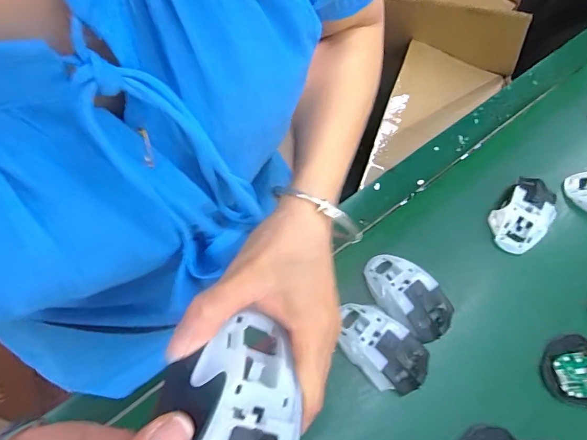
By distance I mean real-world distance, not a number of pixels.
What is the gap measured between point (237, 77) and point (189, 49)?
0.024 meters

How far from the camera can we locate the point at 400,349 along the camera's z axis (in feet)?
1.296

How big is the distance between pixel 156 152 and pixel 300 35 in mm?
92

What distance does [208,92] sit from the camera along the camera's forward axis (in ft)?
0.573

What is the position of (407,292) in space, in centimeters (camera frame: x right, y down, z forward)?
(13.0, 8.2, 42.0)

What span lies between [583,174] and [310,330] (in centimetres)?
50.4

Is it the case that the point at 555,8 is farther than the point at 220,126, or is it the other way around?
the point at 555,8

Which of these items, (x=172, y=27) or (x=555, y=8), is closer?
(x=172, y=27)

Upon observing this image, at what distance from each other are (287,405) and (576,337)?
39.5cm

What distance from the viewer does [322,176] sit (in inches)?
9.90

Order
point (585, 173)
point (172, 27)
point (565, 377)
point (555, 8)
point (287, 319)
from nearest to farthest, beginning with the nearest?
point (172, 27) → point (287, 319) → point (565, 377) → point (585, 173) → point (555, 8)

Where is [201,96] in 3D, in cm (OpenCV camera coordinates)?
(-4.1, -5.6, 17.4)

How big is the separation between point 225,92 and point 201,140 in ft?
0.084

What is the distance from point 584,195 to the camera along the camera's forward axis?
1.567 feet

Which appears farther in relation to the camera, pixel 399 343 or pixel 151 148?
pixel 399 343

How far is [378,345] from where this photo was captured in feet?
1.309

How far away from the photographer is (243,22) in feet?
0.552

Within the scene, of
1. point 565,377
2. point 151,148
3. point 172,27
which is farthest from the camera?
point 565,377

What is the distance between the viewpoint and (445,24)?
55.4cm

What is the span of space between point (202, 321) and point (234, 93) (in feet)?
0.362

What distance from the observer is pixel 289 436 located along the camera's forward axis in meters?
0.191

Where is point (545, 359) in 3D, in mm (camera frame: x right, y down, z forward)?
(285, 158, 406)

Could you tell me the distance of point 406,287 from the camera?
0.421m
